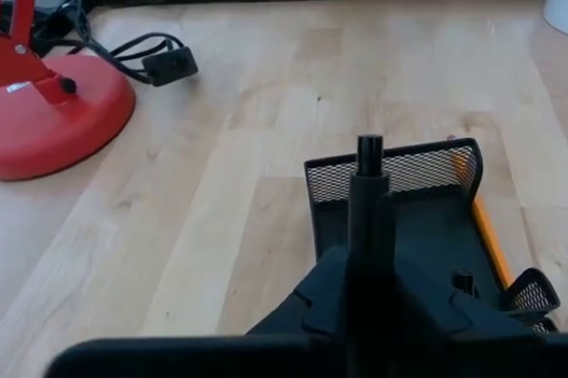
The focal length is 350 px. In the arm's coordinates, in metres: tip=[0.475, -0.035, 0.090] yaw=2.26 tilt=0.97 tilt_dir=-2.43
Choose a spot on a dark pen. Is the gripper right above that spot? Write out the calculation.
Dark pen: at (365, 205)
Spot straight below the gripper: (360, 258)
Error right in the picture ≈ 0.000 m
Error up in the picture ≈ -0.001 m
Picture right, in the arm's axes = (cos(yaw), sin(yaw)) = (cos(2.26), sin(2.26)) = (-0.636, 0.772)
Picture up, in the arm's axes = (-sin(yaw), cos(yaw)) = (-0.772, -0.636)
Move = error right × picture right + error up × picture up = 0.000 × (-0.636, 0.772) + (-0.001) × (-0.772, -0.636) = (0.001, 0.001) m
New position = tip + move = (0.475, -0.035) + (0.001, 0.001) = (0.476, -0.034) m
Distance to move = √(0.001² + 0.001²) = 0.001 m
Lined up (within 0.02 m)? 0.001 < 0.02, so yes
